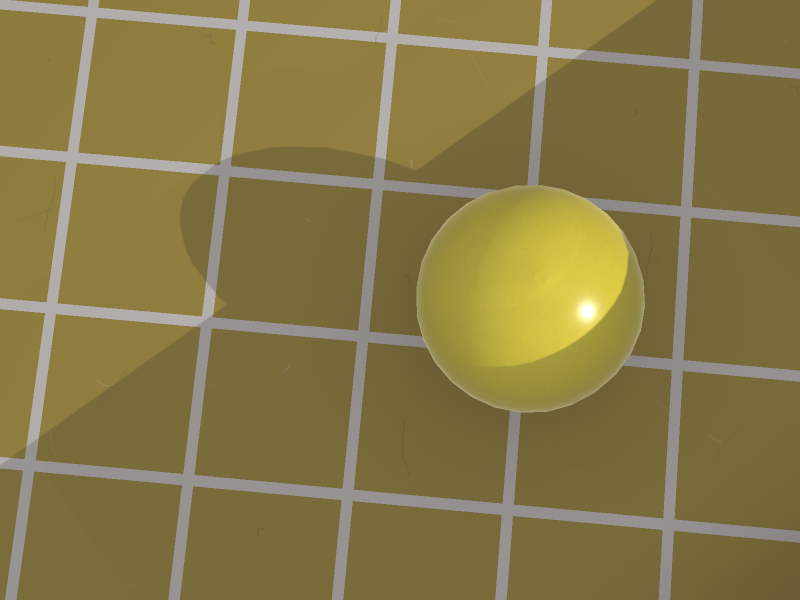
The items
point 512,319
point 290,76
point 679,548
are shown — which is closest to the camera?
point 512,319

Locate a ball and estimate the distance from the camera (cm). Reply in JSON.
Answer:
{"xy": [530, 298], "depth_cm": 29.6}

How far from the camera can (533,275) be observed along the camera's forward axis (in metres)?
0.30

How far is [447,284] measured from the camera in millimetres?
306

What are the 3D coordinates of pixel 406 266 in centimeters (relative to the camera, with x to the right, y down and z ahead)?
(0.2, -0.9, 35.5)

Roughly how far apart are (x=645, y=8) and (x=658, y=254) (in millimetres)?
71

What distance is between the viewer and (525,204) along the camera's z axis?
30.7cm

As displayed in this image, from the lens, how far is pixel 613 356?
308 mm

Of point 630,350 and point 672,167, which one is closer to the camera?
point 630,350

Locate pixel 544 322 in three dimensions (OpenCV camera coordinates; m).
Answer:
(0.033, 0.005, 0.297)

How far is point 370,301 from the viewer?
1.159ft

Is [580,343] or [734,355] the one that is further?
[734,355]

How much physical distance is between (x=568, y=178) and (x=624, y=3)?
0.05 m

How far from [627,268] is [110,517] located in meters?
0.15

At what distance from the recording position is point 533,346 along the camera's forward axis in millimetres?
298

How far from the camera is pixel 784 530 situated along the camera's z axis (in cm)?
34.3

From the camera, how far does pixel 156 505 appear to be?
1.129 feet

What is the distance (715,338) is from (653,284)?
22 mm
